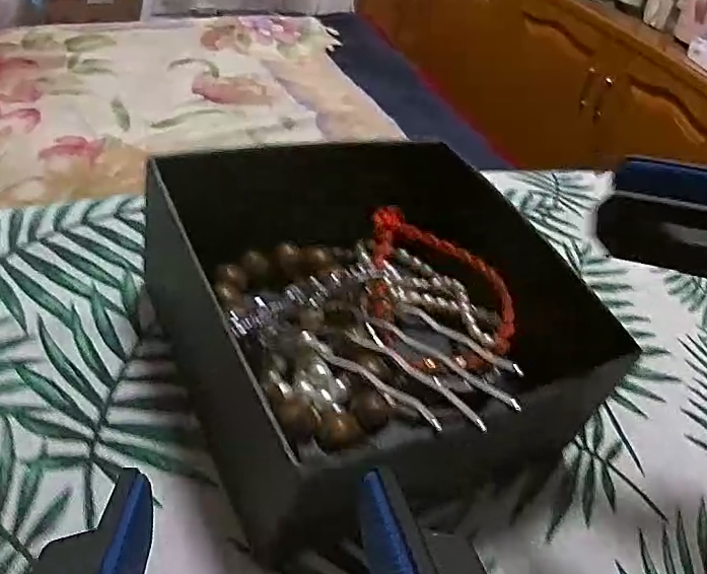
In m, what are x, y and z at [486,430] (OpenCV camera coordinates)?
(0.035, 0.037, 0.158)

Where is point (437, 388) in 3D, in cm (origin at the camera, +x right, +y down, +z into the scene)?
(2.9, 3.4, 20.6)

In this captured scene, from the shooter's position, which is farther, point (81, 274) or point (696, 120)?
point (696, 120)

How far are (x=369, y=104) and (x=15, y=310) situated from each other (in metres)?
1.00

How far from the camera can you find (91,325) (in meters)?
0.21

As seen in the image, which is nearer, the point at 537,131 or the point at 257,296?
the point at 257,296

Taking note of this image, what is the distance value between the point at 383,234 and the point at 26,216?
0.501 ft

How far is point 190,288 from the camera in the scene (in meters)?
0.17

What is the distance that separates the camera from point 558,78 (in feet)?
4.94

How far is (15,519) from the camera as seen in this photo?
0.498 ft

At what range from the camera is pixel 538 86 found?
1.57 meters

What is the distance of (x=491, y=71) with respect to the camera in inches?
66.84

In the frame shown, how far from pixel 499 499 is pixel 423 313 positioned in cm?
7.8

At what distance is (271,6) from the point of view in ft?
6.62

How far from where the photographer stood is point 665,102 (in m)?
1.26

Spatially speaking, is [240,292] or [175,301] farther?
[240,292]

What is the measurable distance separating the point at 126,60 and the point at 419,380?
1.06 metres
